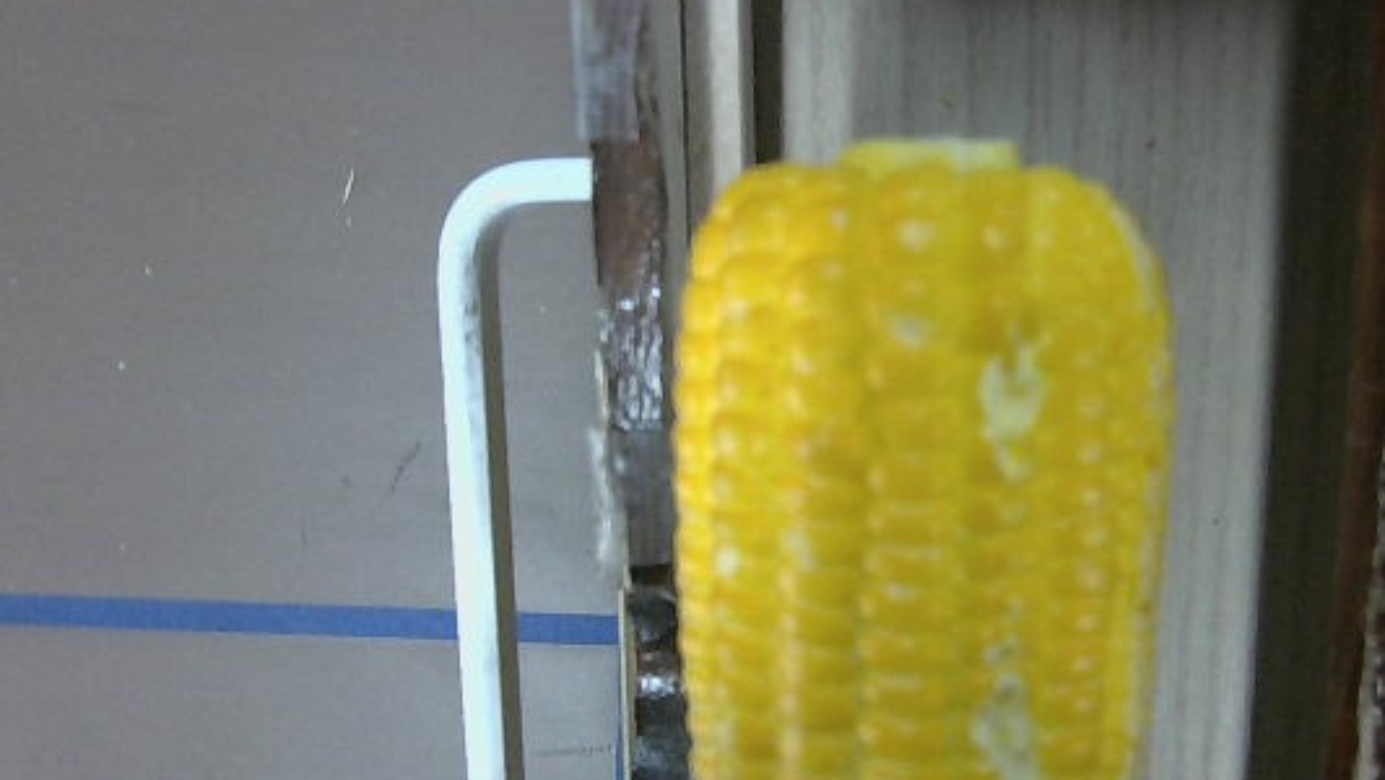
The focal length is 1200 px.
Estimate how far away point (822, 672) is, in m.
0.11
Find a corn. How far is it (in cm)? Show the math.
Location: (923, 383)
Edges: (682, 594), (1152, 594)
Size in the image = 1152 − 682 = 470 px
True size ≈ 4.3 cm
Depth = focal length × true size ÷ size in the image = 1200 × 4.3 ÷ 470 = 11.0 cm
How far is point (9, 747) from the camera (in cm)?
37.7
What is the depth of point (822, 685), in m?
0.11
